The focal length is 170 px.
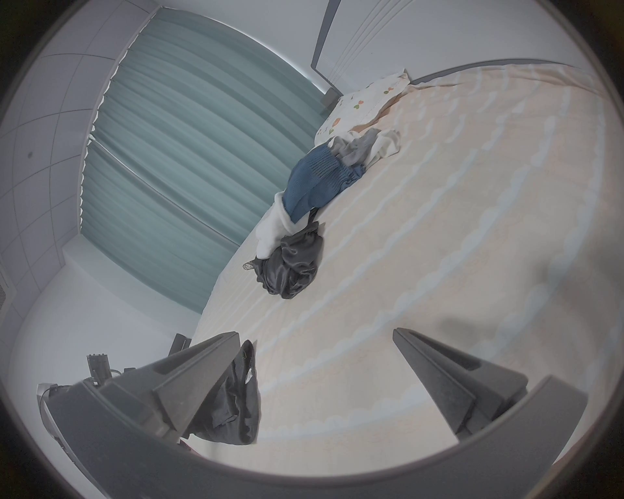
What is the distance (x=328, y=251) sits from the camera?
306mm

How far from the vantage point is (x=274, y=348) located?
0.27m

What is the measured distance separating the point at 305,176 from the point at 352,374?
37.2 cm

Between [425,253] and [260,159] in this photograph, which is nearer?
[425,253]

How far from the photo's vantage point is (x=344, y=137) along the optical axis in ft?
1.34

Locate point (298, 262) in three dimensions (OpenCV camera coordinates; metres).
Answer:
(-0.024, 0.022, 0.301)

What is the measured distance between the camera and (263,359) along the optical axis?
10.68 inches

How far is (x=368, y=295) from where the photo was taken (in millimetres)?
187

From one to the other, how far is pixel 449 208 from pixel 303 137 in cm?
152.9

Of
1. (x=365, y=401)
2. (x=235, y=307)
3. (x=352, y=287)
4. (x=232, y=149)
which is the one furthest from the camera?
(x=232, y=149)

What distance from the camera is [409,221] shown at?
195 mm

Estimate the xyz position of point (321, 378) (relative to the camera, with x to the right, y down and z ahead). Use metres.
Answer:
(0.011, 0.149, 0.167)

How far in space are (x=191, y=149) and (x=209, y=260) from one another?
1262 millimetres

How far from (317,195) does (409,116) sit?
329 mm

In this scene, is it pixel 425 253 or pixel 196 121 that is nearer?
pixel 425 253

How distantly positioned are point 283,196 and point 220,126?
1420mm

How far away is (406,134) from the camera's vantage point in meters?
0.30

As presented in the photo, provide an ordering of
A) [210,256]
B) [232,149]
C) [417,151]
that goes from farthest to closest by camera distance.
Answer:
[210,256] > [232,149] > [417,151]

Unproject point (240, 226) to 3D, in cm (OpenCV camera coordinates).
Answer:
(-75.9, -25.4, 171.3)

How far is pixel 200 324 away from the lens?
110.3cm

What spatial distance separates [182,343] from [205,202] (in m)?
2.04

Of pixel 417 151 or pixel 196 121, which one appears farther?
pixel 196 121

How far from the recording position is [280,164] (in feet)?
4.72
